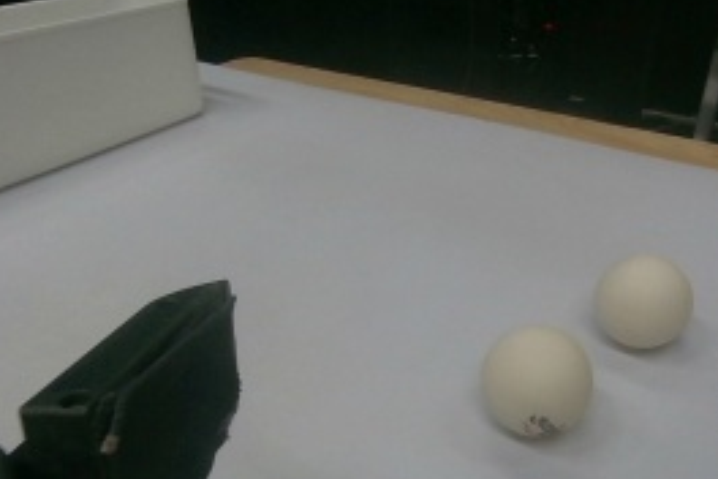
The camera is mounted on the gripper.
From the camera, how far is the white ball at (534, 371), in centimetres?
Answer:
20.3
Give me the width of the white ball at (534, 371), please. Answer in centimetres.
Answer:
3.8
